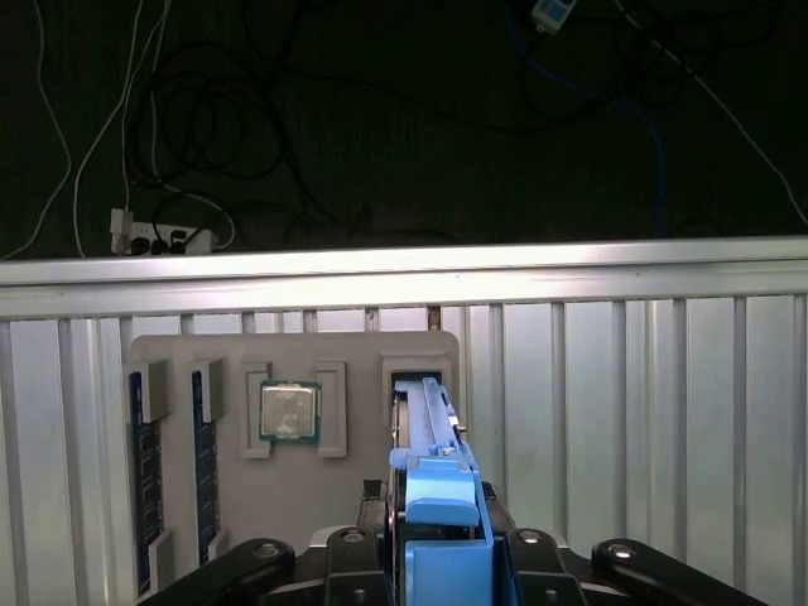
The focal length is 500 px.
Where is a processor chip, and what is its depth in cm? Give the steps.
Pixel: (288, 412)
Endpoints: (290, 381), (290, 441)
Size in the image = 441 - 381 = 60 px
True size ≈ 3.7 cm
Distance = focal length × true size / size in the image = 500 × 3.7 / 60 = 30.8 cm
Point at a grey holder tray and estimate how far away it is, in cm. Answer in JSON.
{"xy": [365, 360], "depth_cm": 31.6}
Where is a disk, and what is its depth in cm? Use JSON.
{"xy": [429, 434], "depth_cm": 17.5}
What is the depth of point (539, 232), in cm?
115.0
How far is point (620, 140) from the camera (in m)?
1.143
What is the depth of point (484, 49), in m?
1.126
